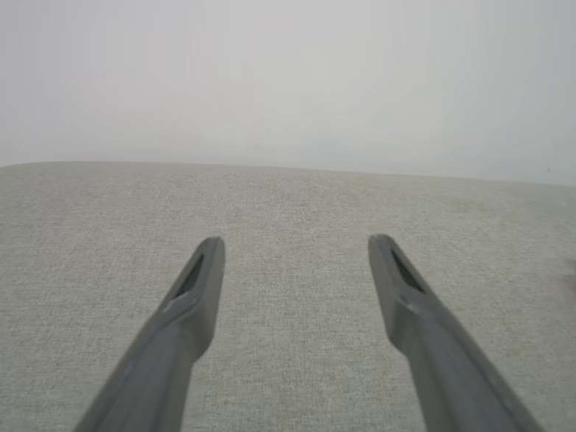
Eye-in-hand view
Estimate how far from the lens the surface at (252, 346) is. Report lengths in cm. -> 23.1 cm
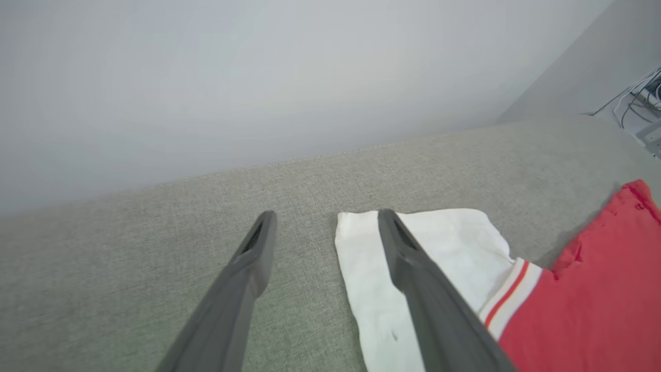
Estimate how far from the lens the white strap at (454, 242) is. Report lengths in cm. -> 24.2 cm
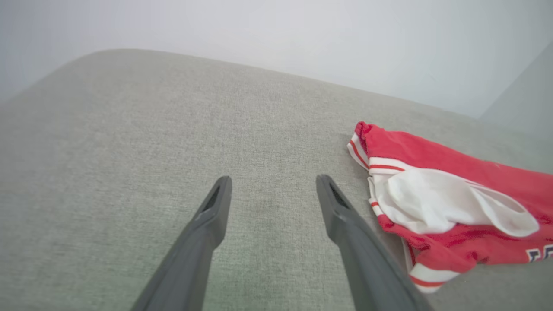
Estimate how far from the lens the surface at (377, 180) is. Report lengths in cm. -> 19.5 cm
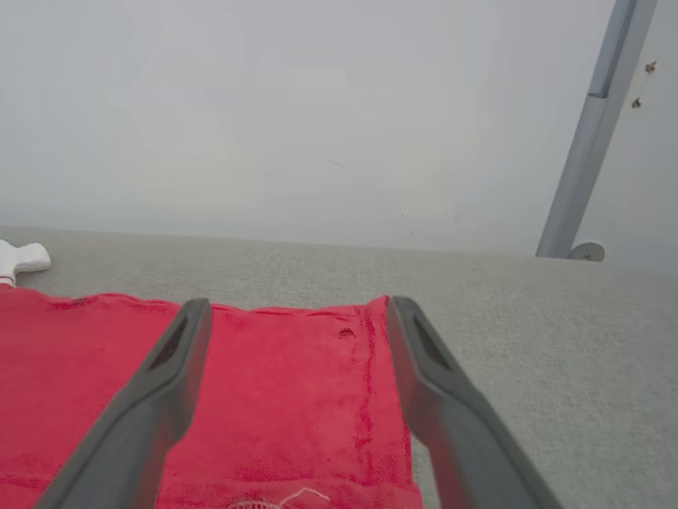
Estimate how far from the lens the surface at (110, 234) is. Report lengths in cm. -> 39.4 cm
